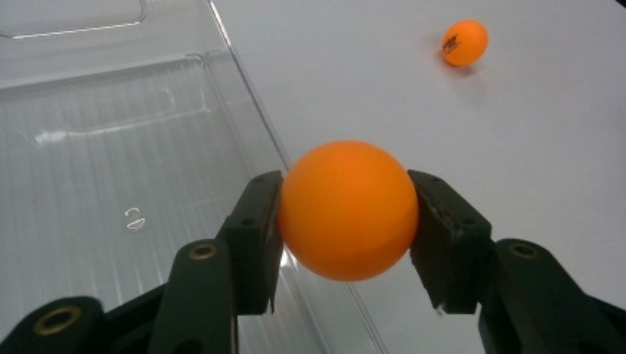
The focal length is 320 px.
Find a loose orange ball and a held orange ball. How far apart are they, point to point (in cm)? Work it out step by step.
Loose orange ball: pixel (464, 42), depth ≈ 28.6 cm
Held orange ball: pixel (347, 211), depth ≈ 6.8 cm
Gap across the image ≈ 18.2 cm
Depth gap = 28.6 - 6.8 = 21.8 cm
Distance = √(gap across the image² + depth gap²) = √(18.2² + 21.8²) = 28.4 cm
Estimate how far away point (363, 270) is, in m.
0.077
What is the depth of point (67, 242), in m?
0.179
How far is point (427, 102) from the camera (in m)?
0.284
